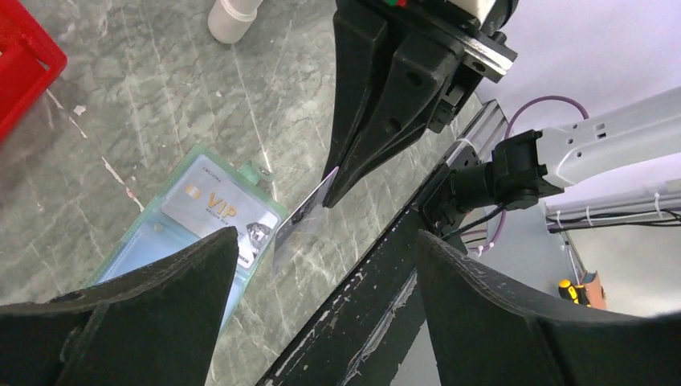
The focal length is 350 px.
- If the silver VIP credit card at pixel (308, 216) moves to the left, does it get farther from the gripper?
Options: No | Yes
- Yes
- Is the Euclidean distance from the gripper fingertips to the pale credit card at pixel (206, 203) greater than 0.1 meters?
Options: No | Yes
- Yes
